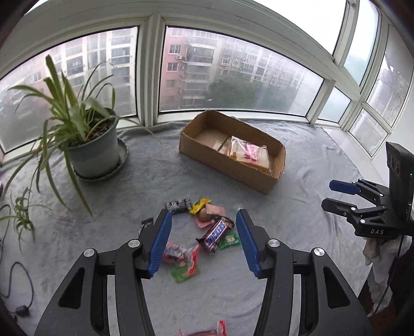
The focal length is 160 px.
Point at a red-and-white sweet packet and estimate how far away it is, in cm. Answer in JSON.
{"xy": [174, 254], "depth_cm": 21.8}
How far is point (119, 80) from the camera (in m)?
0.339
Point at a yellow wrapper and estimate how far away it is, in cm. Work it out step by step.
Position in the image: (198, 205)
Edge pixels: (189, 213), (207, 198)
Size in pixels = √((207 - 189)² + (213 - 198)²) = 23 px
Actual size ≈ 4.5 cm
Depth = focal length · actual size / size in pixels = 160 · 4.5 / 23 = 31.3 cm
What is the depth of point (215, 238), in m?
0.255
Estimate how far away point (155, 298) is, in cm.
18.4
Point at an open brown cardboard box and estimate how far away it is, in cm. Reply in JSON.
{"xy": [204, 152], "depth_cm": 35.8}
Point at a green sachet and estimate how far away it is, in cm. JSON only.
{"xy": [229, 241], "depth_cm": 26.9}
